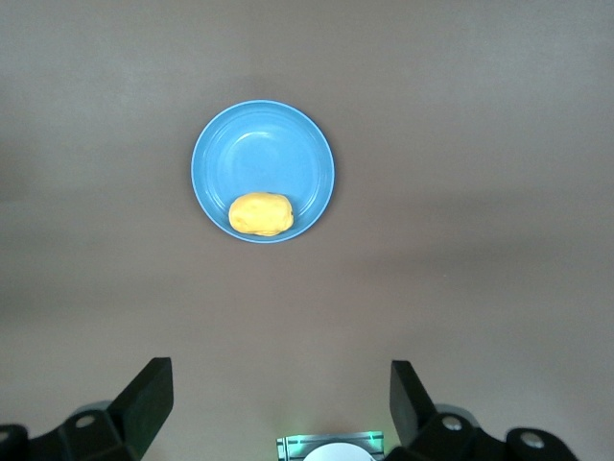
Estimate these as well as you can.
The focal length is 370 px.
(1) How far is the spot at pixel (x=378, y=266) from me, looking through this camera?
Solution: Looks like 57.4 centimeters.
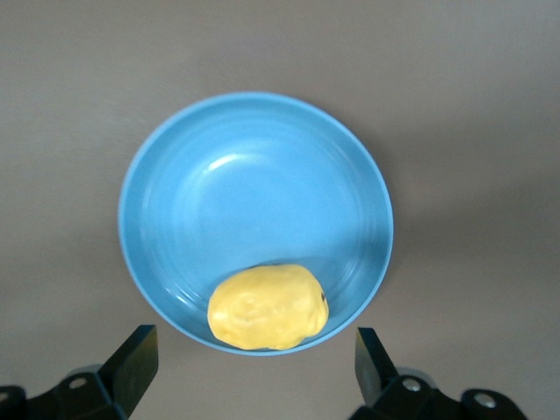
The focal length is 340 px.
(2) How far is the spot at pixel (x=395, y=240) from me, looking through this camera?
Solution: Looks like 26.6 centimeters.
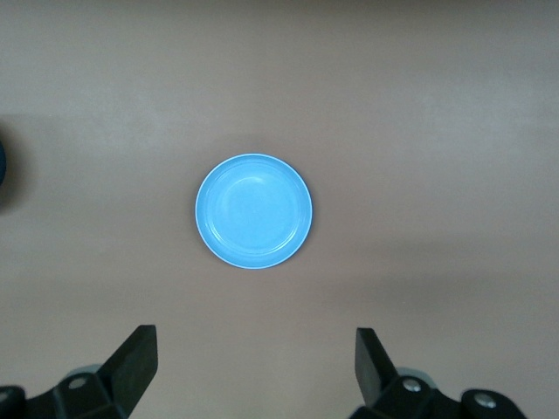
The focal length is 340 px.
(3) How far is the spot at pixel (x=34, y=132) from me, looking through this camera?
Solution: Looks like 58.0 centimeters.
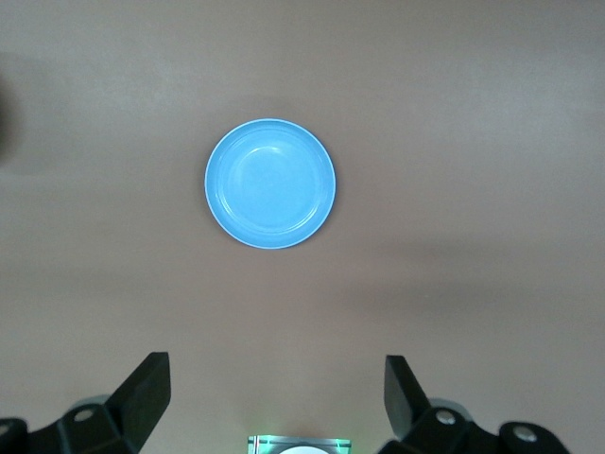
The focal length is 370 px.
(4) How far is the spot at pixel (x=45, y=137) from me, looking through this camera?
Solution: Looks like 56.1 centimeters.
